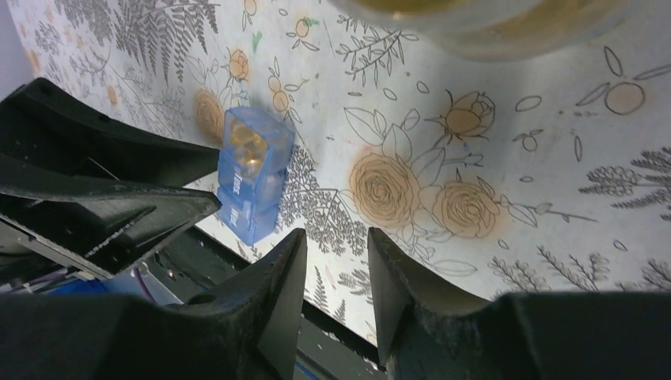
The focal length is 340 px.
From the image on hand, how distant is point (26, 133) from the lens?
19.9 centimetres

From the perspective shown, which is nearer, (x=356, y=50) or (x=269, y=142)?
(x=356, y=50)

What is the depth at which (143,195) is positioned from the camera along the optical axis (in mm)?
190

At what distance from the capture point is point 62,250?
0.624 ft

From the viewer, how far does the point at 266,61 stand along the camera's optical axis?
0.189 metres

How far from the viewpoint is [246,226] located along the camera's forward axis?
220 millimetres

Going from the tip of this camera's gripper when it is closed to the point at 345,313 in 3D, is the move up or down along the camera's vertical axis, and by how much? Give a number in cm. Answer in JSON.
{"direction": "down", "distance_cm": 6.0}

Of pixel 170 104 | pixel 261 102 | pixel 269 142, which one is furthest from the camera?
pixel 170 104

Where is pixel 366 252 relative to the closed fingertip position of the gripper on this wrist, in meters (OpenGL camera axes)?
(0.016, -0.014, -0.043)

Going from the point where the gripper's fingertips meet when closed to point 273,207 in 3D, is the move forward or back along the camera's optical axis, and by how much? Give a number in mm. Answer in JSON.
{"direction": "forward", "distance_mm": 72}

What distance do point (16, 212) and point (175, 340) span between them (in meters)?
0.201

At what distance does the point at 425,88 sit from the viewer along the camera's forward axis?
0.138 meters

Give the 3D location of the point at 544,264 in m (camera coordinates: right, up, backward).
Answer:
(0.080, -0.028, -0.132)

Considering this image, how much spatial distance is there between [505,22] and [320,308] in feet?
0.656

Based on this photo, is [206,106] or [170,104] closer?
[206,106]

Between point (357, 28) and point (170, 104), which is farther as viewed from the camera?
point (170, 104)

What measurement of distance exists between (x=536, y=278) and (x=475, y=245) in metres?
0.026

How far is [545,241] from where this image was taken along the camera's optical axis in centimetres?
12.9

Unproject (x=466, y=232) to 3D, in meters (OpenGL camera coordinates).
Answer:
(0.056, -0.017, -0.149)

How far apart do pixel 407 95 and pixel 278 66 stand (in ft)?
0.259

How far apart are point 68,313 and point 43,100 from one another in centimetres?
23.3

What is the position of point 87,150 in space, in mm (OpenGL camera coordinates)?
(-163, 28, -220)

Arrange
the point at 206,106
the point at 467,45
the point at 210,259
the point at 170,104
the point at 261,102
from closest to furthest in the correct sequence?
1. the point at 467,45
2. the point at 261,102
3. the point at 206,106
4. the point at 170,104
5. the point at 210,259

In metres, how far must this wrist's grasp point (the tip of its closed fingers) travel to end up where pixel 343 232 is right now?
0.049

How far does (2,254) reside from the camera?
0.693 ft

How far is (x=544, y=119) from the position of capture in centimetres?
11.5
